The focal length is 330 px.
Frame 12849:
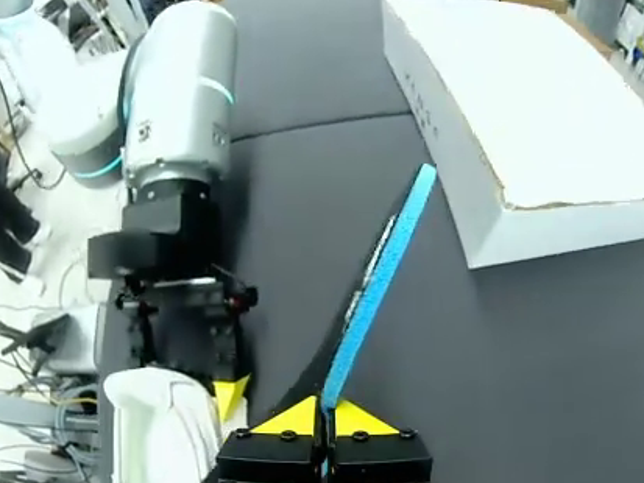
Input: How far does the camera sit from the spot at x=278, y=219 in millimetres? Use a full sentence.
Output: Measured from the camera, the spot at x=278, y=219 is 345 millimetres away.
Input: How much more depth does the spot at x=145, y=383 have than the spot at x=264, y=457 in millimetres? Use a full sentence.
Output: The spot at x=145, y=383 sits deeper in the scene than the spot at x=264, y=457, by 114 millimetres.
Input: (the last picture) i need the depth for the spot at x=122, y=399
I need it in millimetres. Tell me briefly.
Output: The spot at x=122, y=399 is at a depth of 178 millimetres.
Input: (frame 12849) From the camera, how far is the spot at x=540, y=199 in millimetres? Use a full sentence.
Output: The spot at x=540, y=199 has a depth from the camera of 197 millimetres.
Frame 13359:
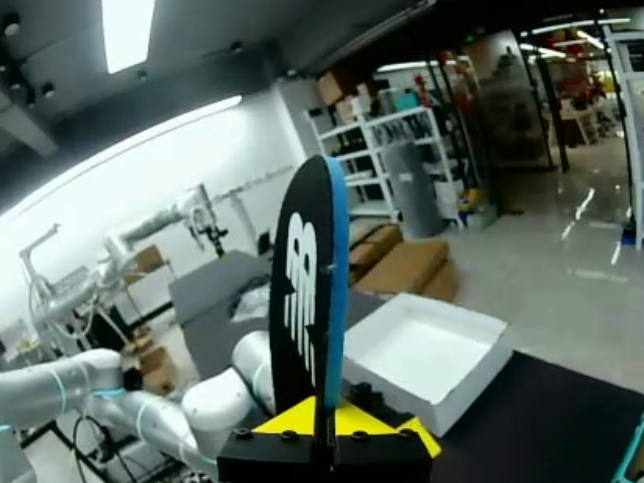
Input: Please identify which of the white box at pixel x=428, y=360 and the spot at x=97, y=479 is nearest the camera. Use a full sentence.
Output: Between the spot at x=97, y=479 and the white box at pixel x=428, y=360, the nearer to the camera turns out to be the white box at pixel x=428, y=360.
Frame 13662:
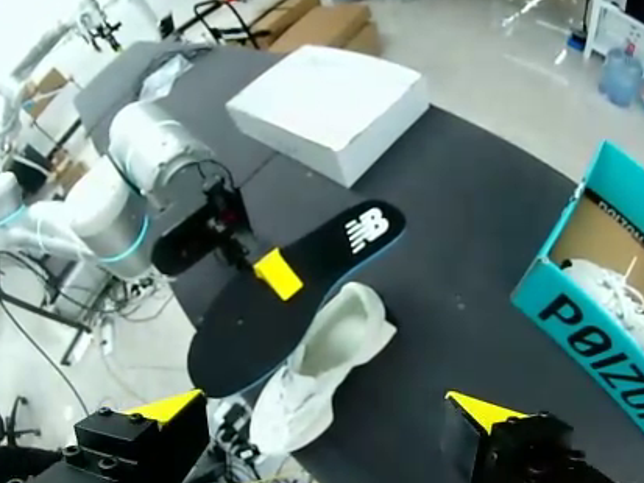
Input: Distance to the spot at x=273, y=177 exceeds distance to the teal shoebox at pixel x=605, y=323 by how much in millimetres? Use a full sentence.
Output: The range offset of the spot at x=273, y=177 beyond the teal shoebox at pixel x=605, y=323 is 446 millimetres.
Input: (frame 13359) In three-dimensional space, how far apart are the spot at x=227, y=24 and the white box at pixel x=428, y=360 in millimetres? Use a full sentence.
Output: The segment joining the spot at x=227, y=24 and the white box at pixel x=428, y=360 has a length of 4568 millimetres.
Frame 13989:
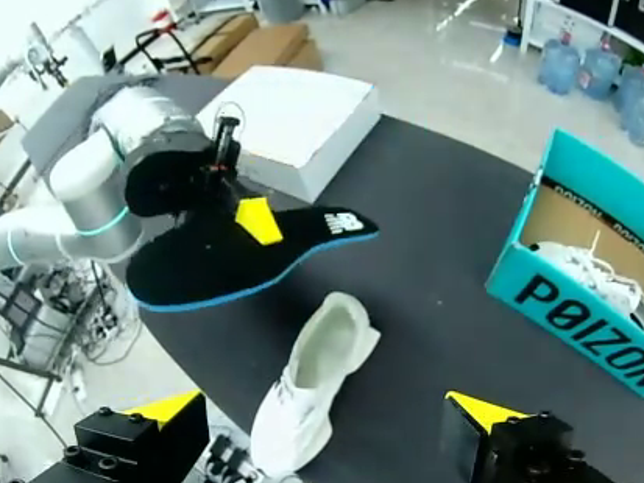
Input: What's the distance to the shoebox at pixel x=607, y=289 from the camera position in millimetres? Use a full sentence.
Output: The camera sees the shoebox at pixel x=607, y=289 at a depth of 348 millimetres.
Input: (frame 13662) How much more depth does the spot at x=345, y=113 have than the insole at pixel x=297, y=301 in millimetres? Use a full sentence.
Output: The spot at x=345, y=113 sits deeper in the scene than the insole at pixel x=297, y=301, by 328 millimetres.
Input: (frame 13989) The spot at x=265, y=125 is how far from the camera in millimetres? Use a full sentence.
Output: Seen from the camera, the spot at x=265, y=125 lies at a depth of 662 millimetres.
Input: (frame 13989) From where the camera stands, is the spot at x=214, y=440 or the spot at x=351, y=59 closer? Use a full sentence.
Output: Of the spot at x=214, y=440 and the spot at x=351, y=59, nearest the camera position is the spot at x=214, y=440.
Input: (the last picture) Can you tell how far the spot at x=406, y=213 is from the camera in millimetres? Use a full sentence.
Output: From the lens, the spot at x=406, y=213 is about 601 millimetres away.
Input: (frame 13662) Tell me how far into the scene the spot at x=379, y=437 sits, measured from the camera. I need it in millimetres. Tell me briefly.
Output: The spot at x=379, y=437 sits 417 millimetres from the camera.
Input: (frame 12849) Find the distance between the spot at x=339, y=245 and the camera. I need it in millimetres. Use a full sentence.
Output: The camera sees the spot at x=339, y=245 at a depth of 318 millimetres.
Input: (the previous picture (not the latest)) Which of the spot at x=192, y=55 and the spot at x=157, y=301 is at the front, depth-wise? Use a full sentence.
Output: Out of the spot at x=192, y=55 and the spot at x=157, y=301, closest to the camera is the spot at x=192, y=55.
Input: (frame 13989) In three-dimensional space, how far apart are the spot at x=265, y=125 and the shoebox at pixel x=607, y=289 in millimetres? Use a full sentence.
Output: The actual distance between the spot at x=265, y=125 and the shoebox at pixel x=607, y=289 is close to 691 millimetres.
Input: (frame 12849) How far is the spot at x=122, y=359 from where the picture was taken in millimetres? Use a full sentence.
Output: Measured from the camera, the spot at x=122, y=359 is 300 millimetres away.
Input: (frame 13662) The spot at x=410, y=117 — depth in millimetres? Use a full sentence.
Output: In camera coordinates, the spot at x=410, y=117 has a depth of 663 millimetres.
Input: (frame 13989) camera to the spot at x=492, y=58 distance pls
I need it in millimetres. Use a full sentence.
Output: The spot at x=492, y=58 appears at a camera distance of 2065 millimetres.
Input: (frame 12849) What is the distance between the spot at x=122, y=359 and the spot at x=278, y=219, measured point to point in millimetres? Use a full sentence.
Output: Measured point to point, the spot at x=122, y=359 and the spot at x=278, y=219 are 234 millimetres apart.
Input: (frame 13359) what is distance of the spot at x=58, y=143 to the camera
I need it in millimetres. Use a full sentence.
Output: From where the picture was taken, the spot at x=58, y=143 is about 3486 millimetres away.
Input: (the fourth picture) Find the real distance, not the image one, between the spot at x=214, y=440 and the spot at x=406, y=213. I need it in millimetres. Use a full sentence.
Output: As the crow flies, the spot at x=214, y=440 to the spot at x=406, y=213 is 1037 millimetres.
